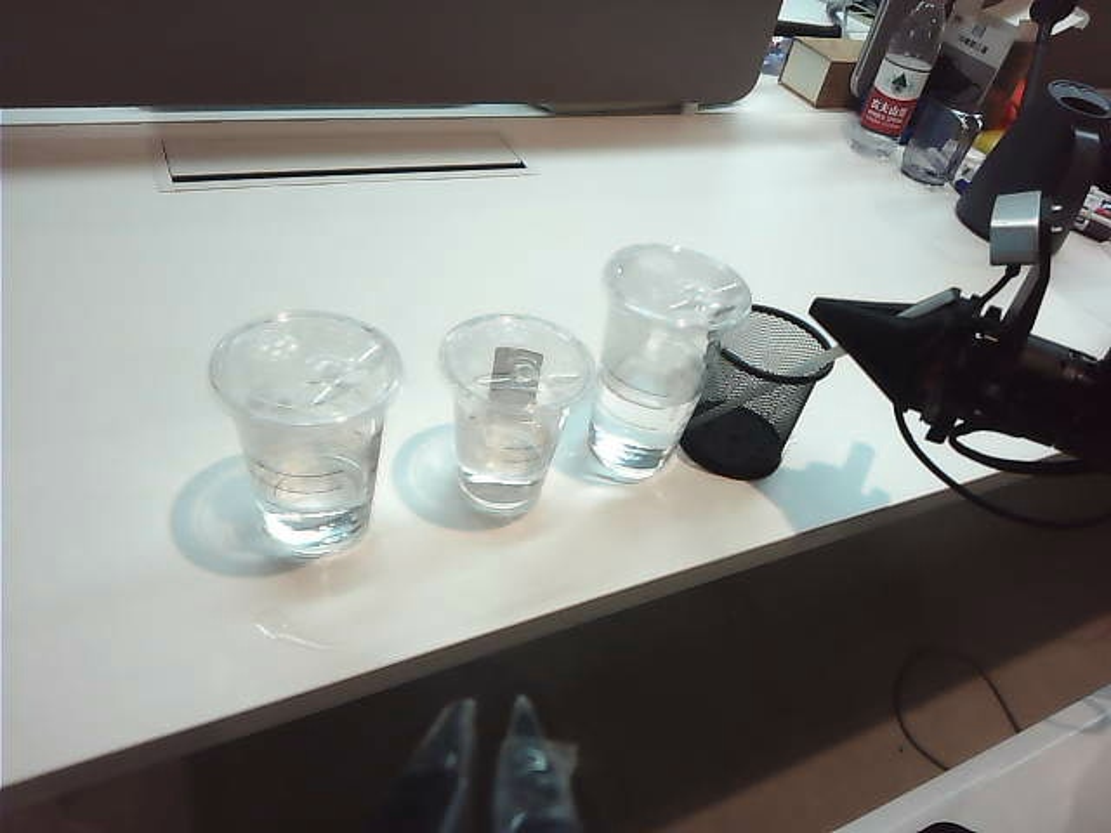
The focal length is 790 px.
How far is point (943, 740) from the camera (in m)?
1.293
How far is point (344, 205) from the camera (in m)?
0.790
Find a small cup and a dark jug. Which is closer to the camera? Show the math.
Small cup: at (306, 380), depth ~ 41.2 cm
Dark jug: at (1054, 151), depth ~ 90.3 cm
Compare the depths: 41.2 < 90.3
Answer: small cup
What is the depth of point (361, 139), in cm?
90.8
